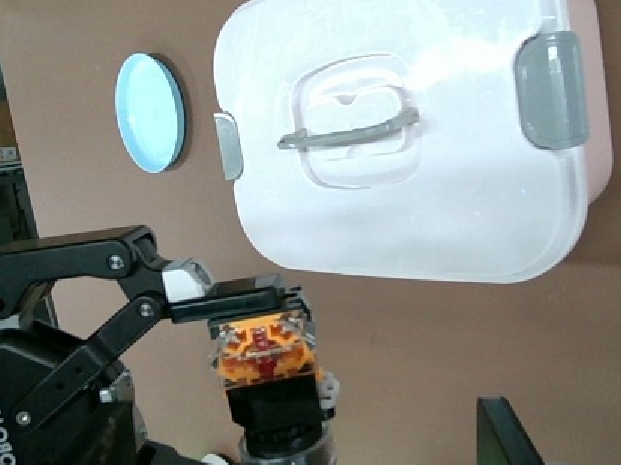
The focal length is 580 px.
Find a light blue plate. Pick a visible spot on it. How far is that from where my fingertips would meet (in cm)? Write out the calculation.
Where the fingertips would meet: at (305, 410), depth ≈ 16.4 cm
Light blue plate: at (149, 99), depth ≈ 90.5 cm
Ahead = object depth − fingertip depth = 90.5 − 16.4 = 74.1 cm
Right of the fingertips ≈ -29.3 cm
Down from the fingertips ≈ -21.5 cm
Distance = √(ahead² + right² + down²) = √(74.1² + (-29.3)² + (-21.5)²) = 82.5 cm
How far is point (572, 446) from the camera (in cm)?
53.8
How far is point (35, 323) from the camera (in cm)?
23.7
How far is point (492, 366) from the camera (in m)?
0.58
